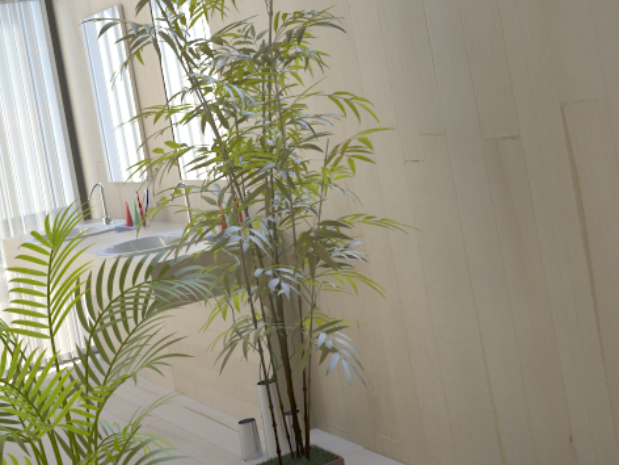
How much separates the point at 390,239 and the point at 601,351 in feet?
3.34

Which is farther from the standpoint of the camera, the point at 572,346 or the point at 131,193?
the point at 131,193

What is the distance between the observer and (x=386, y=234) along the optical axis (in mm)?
3824

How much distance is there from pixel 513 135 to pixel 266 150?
2.35 feet

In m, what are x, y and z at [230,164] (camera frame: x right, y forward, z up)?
(-0.20, 3.04, 0.18)

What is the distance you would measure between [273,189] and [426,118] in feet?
1.66

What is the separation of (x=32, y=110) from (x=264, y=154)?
3.58 meters

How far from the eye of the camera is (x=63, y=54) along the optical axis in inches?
265

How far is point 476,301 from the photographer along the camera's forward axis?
343 cm

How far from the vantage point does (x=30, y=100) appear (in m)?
6.61

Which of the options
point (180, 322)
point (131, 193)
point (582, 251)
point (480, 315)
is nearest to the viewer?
point (582, 251)

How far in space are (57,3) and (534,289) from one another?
4293 millimetres

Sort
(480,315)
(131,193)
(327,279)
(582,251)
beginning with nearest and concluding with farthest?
(582,251) → (480,315) → (327,279) → (131,193)

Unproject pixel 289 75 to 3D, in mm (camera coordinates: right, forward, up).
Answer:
(-75, 4211, 567)

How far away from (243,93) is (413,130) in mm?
671

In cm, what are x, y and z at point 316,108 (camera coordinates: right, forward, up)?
(2, 407, 43)

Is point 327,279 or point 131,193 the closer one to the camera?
point 327,279

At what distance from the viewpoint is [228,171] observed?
3.18 m

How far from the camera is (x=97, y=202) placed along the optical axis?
6.71 metres

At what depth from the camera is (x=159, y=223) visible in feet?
18.8

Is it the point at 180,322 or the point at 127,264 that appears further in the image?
the point at 180,322

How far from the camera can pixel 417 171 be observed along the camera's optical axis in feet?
11.7

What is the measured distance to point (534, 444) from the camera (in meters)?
3.32
